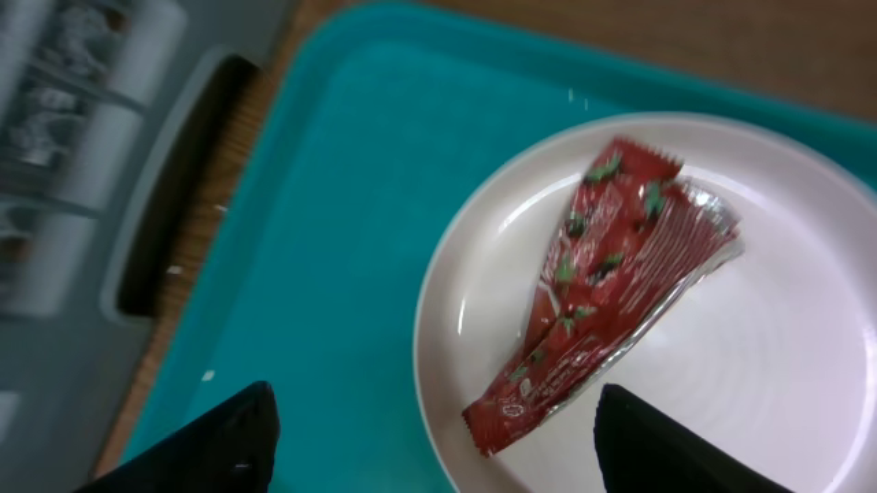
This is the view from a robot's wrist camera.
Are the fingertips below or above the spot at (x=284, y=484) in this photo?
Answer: Above
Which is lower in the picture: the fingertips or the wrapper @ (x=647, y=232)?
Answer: The fingertips
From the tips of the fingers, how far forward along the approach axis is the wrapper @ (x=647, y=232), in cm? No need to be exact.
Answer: 9 centimetres
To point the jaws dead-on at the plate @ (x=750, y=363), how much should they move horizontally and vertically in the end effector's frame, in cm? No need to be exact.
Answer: Right: 12 centimetres, down: 4 centimetres
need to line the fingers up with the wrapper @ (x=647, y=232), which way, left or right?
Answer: Right
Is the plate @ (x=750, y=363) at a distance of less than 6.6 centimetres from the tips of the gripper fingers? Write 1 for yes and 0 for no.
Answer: 0
